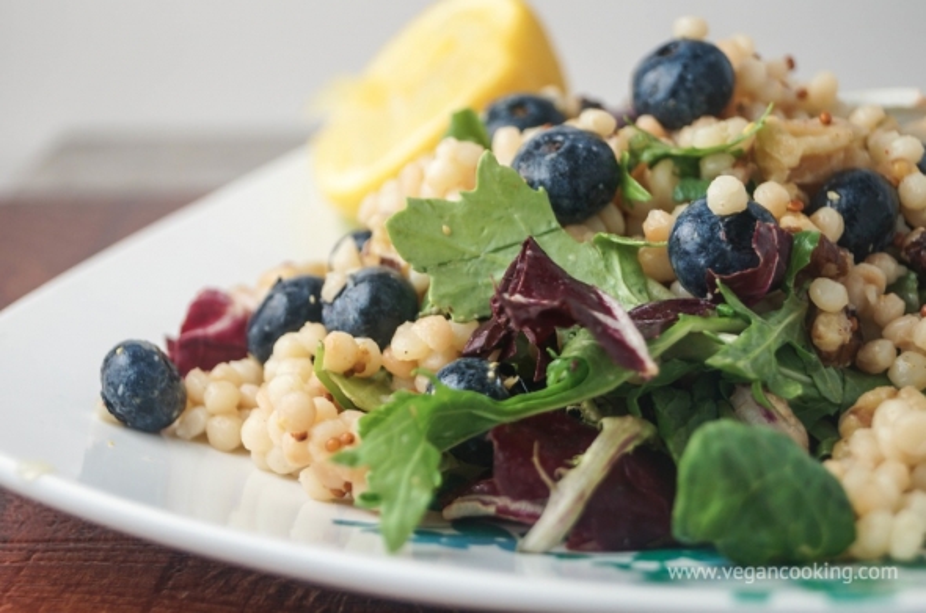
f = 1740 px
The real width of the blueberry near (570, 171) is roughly 0.015 metres.
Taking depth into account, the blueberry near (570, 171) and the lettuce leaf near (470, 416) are 0.047 metres apart.
